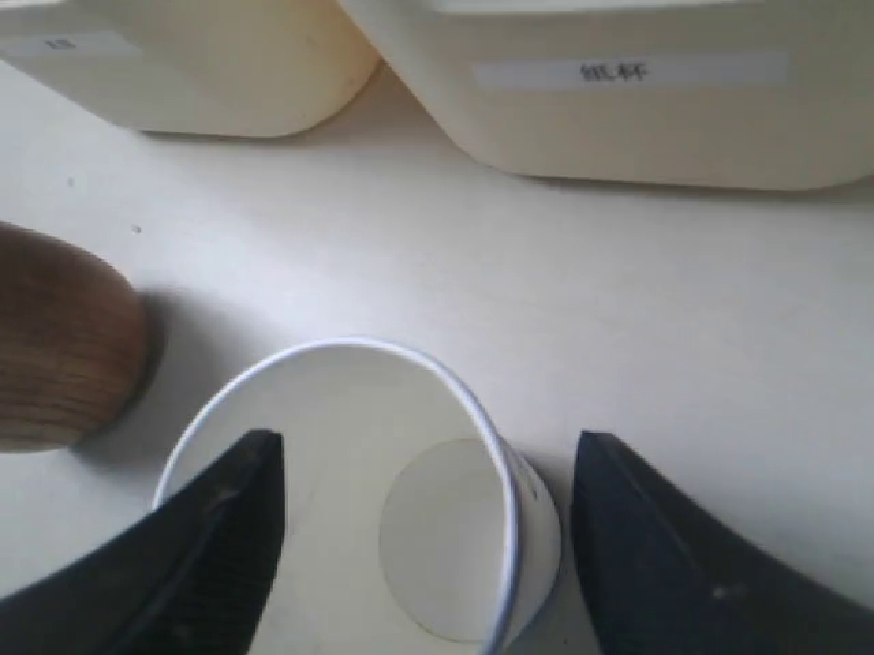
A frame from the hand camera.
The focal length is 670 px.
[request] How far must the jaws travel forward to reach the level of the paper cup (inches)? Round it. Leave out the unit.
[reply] 2
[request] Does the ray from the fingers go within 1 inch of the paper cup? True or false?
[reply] false
